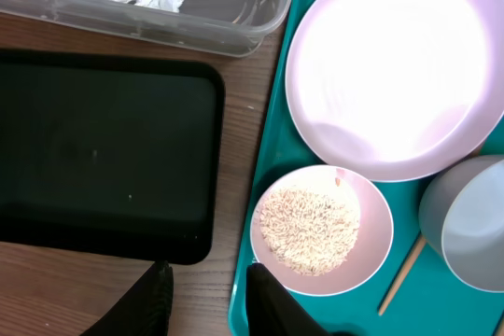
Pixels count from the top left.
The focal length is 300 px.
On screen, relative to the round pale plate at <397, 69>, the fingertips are lower.
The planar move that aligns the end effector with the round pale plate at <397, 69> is 17 centimeters to the right and 3 centimeters up.
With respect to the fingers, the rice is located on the right.
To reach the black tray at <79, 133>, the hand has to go left.
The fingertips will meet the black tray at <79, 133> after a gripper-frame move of 13 centimeters to the left, 3 centimeters down and 23 centimeters forward.
